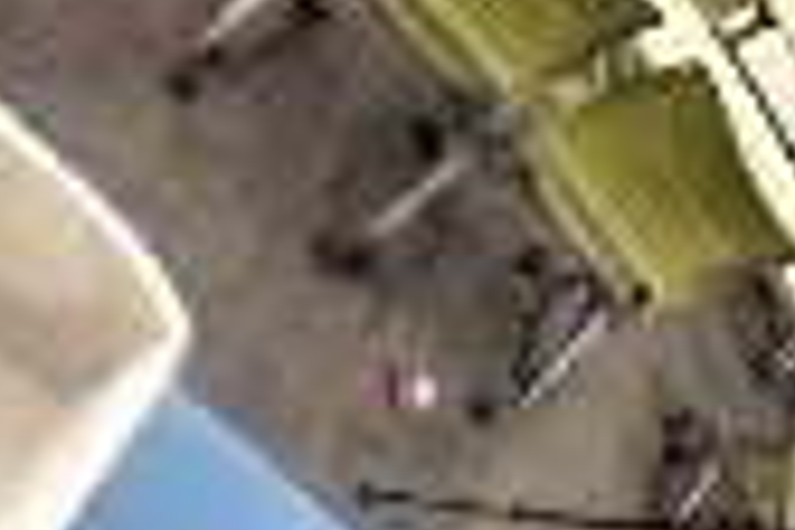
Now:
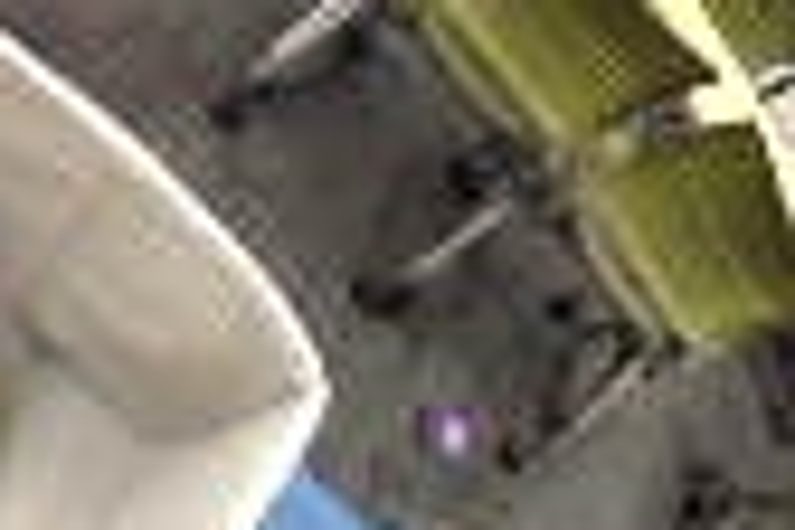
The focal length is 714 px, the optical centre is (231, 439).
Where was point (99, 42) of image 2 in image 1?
[39, 19]
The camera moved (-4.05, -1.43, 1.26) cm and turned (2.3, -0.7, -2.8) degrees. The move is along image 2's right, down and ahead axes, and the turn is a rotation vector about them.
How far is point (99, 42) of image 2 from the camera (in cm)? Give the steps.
Same point in image 1: (39, 19)
Lens distortion: too large to triangulate
Estimated depth ≈ 119.7 cm
